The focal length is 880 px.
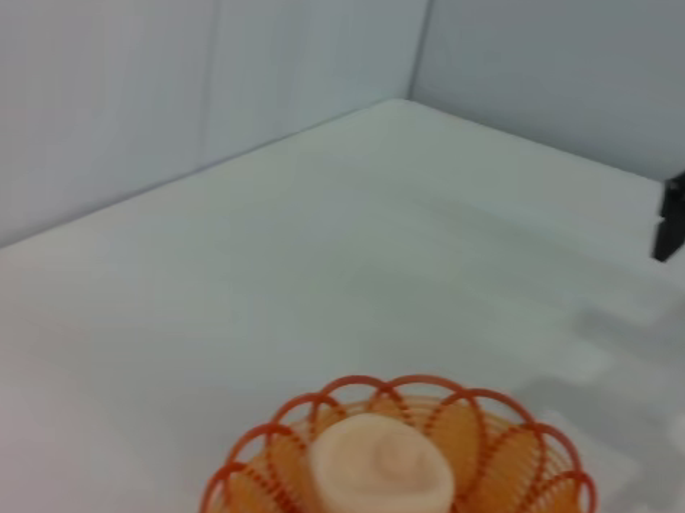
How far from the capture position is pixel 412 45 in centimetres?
95.8

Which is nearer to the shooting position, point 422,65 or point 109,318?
point 109,318

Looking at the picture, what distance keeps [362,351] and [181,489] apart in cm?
15.5

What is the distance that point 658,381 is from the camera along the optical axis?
53.8 cm

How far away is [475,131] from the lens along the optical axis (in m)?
0.93

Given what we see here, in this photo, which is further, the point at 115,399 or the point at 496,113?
the point at 496,113

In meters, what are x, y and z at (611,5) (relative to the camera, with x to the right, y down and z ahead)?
(0.262, -0.245, 0.867)

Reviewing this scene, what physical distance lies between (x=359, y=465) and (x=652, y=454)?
0.21 meters

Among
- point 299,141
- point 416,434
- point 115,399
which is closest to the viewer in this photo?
point 416,434

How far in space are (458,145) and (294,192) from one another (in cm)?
24.6

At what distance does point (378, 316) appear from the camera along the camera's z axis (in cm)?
54.3

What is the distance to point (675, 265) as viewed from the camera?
0.70m

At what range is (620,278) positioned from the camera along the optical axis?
0.66 meters

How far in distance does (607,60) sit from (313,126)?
0.30 m

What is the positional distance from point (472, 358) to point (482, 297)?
3.21 inches

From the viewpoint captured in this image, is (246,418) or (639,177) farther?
(639,177)

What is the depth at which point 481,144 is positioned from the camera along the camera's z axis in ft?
2.93

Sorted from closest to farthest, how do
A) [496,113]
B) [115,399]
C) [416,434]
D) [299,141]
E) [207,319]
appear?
[416,434], [115,399], [207,319], [299,141], [496,113]

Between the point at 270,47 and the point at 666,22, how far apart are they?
0.40 metres

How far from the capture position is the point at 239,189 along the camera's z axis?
26.67 inches

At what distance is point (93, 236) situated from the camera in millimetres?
565

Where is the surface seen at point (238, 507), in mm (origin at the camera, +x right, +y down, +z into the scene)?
(-38, 93, 324)

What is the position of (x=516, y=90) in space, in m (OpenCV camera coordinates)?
(0.184, -0.176, 0.939)
